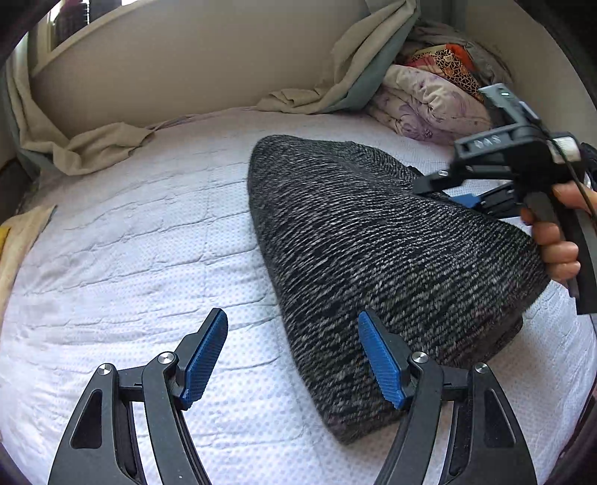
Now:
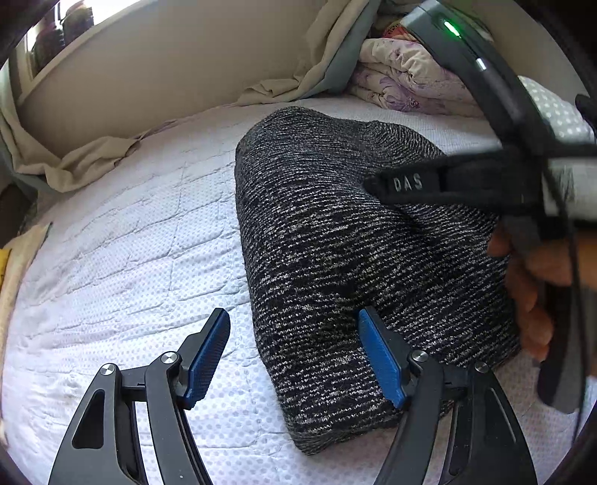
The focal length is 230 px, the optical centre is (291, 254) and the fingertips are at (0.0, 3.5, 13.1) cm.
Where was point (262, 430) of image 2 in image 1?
[307, 424]
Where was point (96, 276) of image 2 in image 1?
[115, 273]
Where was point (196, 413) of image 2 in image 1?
[245, 413]
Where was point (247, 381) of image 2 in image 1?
[292, 384]
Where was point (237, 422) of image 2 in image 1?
[285, 419]
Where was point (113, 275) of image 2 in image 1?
[137, 274]
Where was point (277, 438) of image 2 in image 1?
[319, 430]
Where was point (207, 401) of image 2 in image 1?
[255, 402]
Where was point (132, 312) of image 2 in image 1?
[164, 315]
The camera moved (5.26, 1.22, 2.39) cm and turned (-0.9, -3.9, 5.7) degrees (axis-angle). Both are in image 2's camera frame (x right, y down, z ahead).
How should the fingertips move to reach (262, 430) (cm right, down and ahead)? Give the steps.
Match in image 1: (307, 424)
Lens distortion: too large to triangulate
Depth: about 11.6 cm
Right of the camera: about -1.9 cm
Down from the camera: about 11.5 cm
From the fingertips = (right, down, depth) - fingertips = (-1.9, 11.5, 11.6) - (0.0, 3.5, 13.1) = (-1.9, 8.0, -1.5) cm
Would the fingertips close on that exact spot? no
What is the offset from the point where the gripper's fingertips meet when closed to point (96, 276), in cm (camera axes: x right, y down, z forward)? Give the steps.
Match in image 1: (115, 273)
Lens distortion: too large to triangulate
Depth: about 21.5 cm
Right of the camera: about -25.3 cm
Down from the camera: about 2.9 cm
From the fingertips = (right, down, depth) - fingertips = (-25.3, 2.9, 21.5) - (0.0, 3.5, 13.1) = (-25.3, -0.6, 8.4) cm
Would the fingertips close on that exact spot? no
